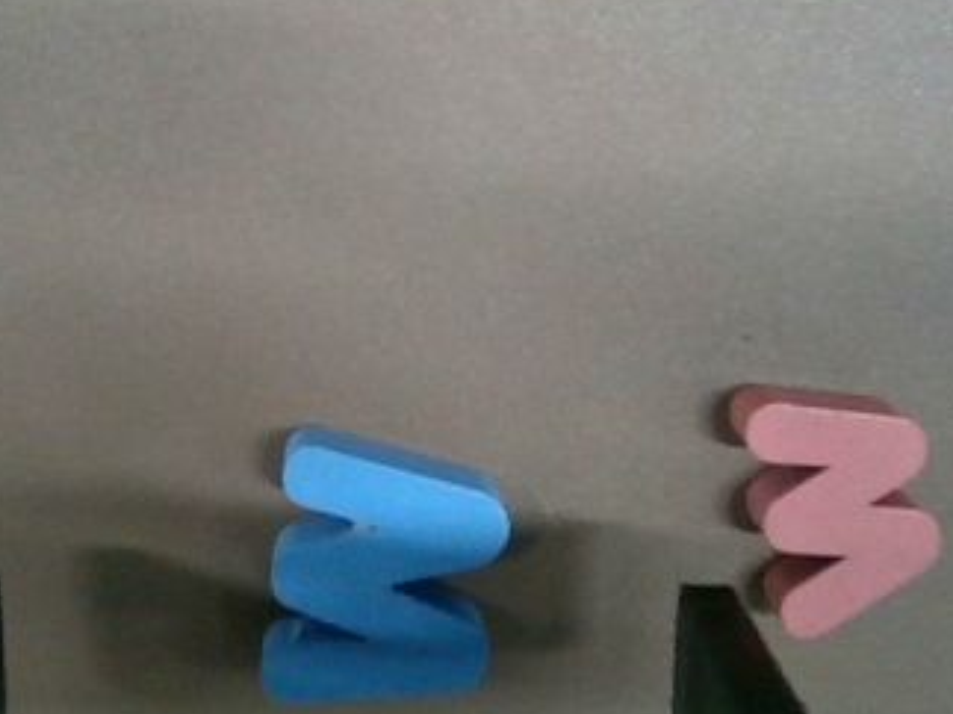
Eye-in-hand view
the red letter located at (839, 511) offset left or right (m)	0.069 to the right
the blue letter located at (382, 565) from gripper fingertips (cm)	1.9
